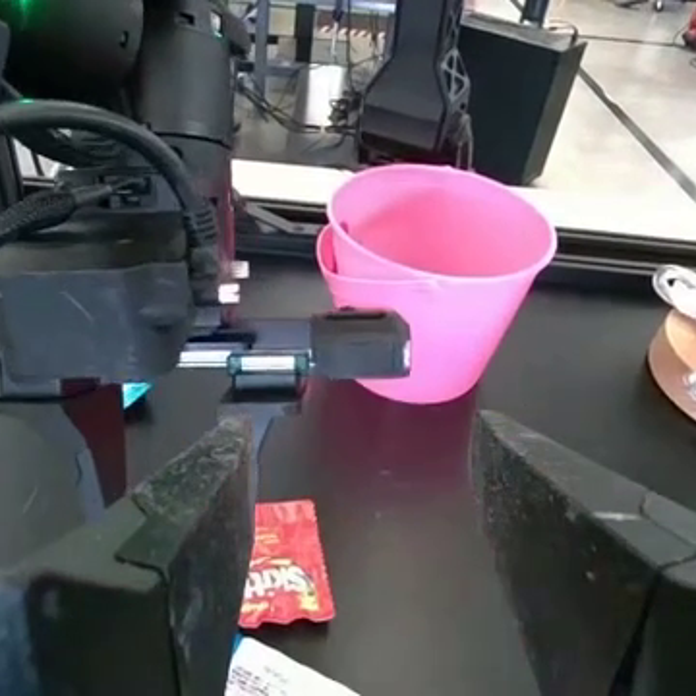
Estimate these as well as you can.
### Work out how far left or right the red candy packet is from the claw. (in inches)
Left by 0.6 inches.

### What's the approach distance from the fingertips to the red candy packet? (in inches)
6.0 inches.

